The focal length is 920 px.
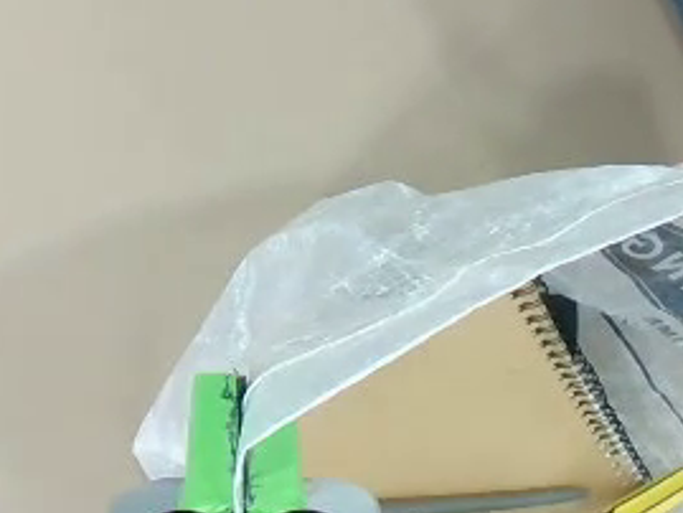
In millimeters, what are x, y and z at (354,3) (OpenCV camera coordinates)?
(7, -110, 394)

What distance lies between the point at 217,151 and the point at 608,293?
17.1 cm

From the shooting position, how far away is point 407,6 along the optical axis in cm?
40.1

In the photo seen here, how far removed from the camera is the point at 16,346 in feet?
1.200

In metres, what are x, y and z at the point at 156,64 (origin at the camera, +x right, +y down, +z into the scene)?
(-0.077, -0.079, 0.371)

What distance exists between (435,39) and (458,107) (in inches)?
1.29

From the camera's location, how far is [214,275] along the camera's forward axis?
15.26 inches

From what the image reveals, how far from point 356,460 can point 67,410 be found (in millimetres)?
123

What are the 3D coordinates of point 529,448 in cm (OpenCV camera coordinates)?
(8.2, 8.3, 38.9)

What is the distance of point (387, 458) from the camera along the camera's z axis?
1.220 feet

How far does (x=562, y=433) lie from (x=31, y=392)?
0.227 metres

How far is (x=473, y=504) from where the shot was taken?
38.6cm

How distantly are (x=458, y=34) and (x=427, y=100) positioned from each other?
1.36 inches

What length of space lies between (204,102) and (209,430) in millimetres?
263

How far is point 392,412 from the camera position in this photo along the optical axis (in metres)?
0.365

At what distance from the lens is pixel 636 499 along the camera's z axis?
1.280 feet

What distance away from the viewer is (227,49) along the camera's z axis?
1.243 ft

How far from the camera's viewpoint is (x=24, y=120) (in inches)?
14.06
